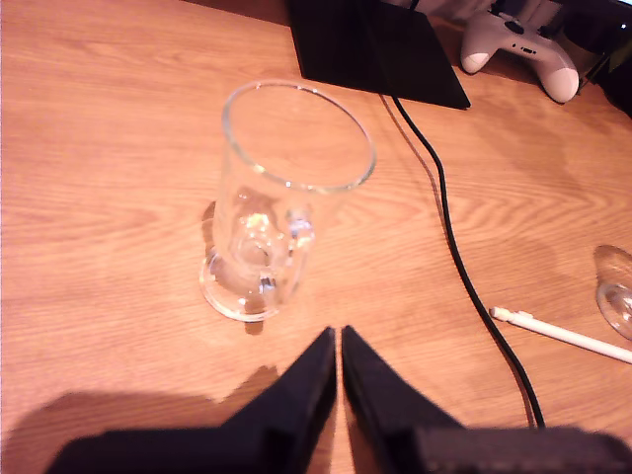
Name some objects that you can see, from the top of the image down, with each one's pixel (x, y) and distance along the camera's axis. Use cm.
- white game controller: [486, 33], 52.0 cm
- black flat panel: [370, 45], 47.9 cm
- clear glass cup: [292, 154], 22.0 cm
- white stylus pen: [524, 320], 31.0 cm

